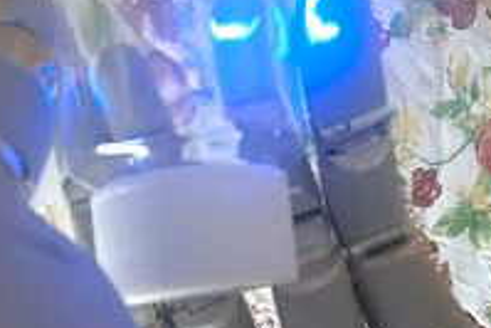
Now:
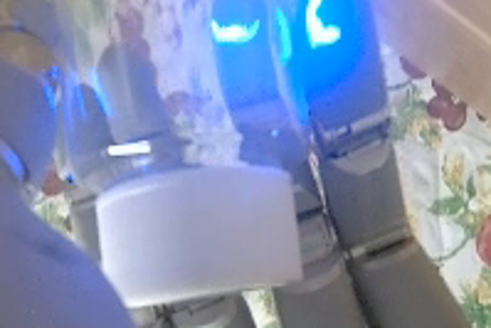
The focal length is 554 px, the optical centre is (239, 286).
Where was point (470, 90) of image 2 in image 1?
out of view
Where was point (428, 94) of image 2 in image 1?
out of view
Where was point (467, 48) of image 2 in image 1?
out of view
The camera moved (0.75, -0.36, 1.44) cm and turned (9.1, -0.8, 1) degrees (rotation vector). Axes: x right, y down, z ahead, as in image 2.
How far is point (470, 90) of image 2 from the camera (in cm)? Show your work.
Match in image 1: out of view, so can't triangulate
Estimated depth ≈ 56.5 cm
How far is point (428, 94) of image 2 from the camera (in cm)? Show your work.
Match in image 1: out of view, so can't triangulate
Estimated depth ≈ 61.4 cm
